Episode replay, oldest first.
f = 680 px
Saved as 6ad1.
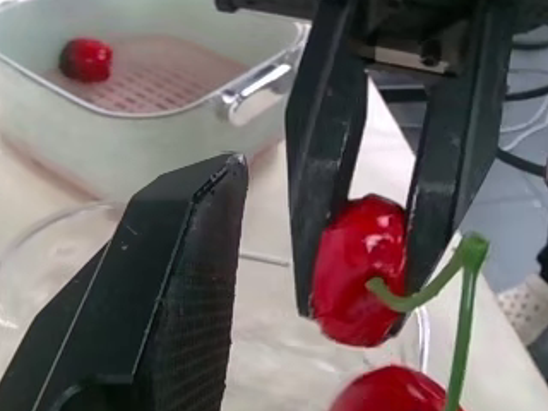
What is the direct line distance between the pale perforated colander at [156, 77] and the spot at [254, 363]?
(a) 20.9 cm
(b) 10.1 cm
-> a
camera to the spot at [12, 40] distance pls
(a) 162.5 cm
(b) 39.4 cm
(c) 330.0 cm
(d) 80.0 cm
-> b
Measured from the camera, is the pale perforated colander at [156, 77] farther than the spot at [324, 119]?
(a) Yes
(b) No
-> a
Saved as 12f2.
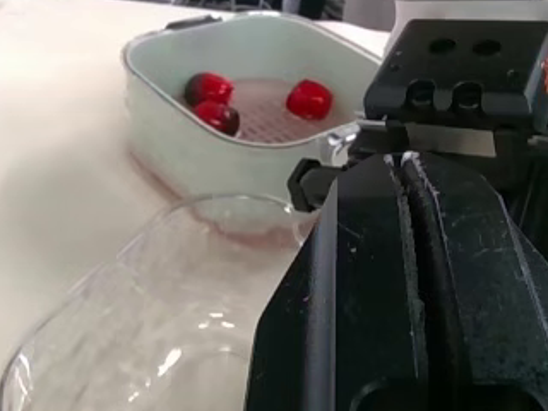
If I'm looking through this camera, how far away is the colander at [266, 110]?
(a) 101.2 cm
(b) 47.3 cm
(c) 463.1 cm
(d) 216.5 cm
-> b
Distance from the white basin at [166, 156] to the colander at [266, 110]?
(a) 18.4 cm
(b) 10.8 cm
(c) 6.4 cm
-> b
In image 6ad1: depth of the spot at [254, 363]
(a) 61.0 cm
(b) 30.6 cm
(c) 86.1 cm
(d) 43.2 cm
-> b
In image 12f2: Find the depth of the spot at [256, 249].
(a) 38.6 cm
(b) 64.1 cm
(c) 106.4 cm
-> a
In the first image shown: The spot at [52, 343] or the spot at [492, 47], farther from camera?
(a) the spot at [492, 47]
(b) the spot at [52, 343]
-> a
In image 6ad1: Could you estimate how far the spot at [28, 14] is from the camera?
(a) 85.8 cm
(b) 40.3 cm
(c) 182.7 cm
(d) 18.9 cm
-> b
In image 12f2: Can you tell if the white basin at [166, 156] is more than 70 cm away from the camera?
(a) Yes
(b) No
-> b
